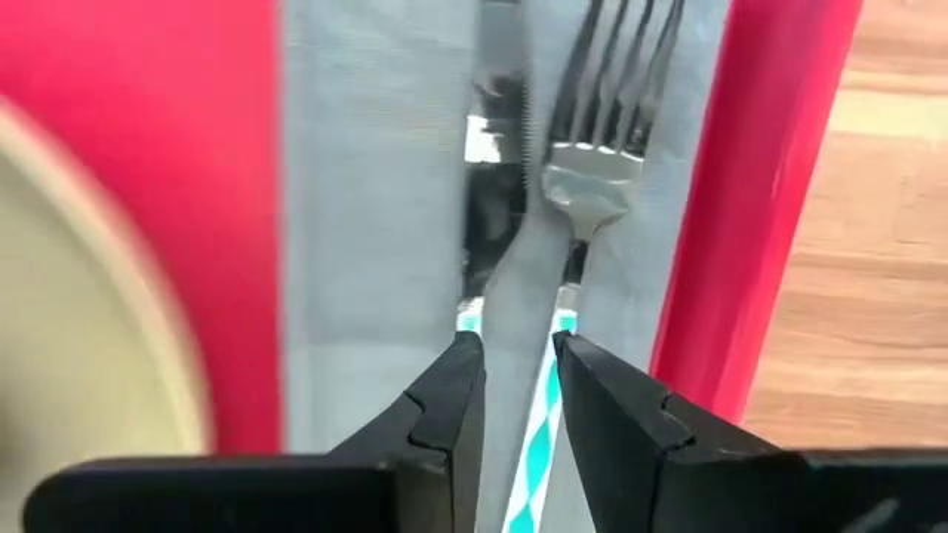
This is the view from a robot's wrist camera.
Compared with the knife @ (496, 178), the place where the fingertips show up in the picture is lower.
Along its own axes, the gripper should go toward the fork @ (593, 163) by 22 mm to the right and 34 mm up.
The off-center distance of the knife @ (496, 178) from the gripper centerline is 7 mm to the left.
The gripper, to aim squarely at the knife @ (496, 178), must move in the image up.
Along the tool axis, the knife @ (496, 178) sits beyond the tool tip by 48 mm.
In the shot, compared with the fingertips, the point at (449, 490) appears lower.
